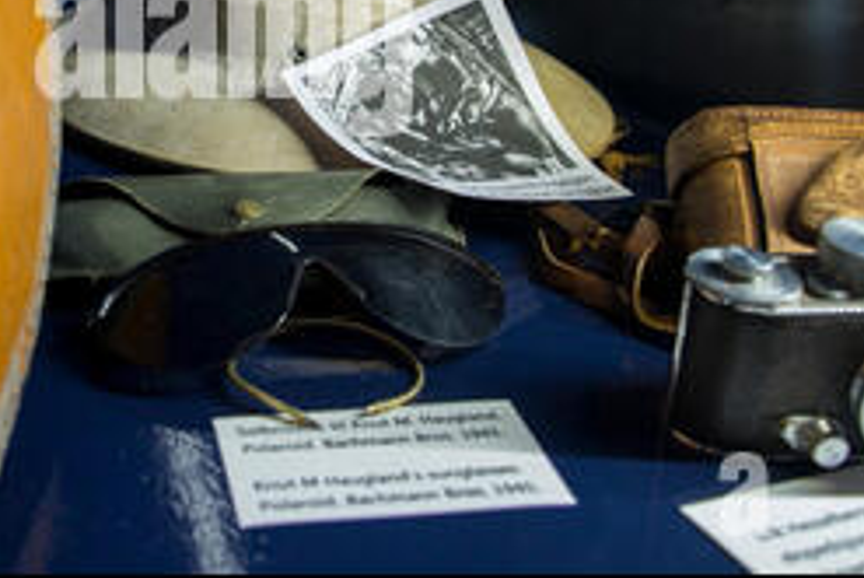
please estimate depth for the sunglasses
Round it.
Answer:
It's roughly 0.56 m from the lens.
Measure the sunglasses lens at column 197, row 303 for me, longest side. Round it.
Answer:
It comes to about 0.08 m.
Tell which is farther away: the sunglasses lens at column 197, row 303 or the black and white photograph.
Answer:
I'd go with the black and white photograph.
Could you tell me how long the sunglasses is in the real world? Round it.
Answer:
Best guess, 0.14 m.
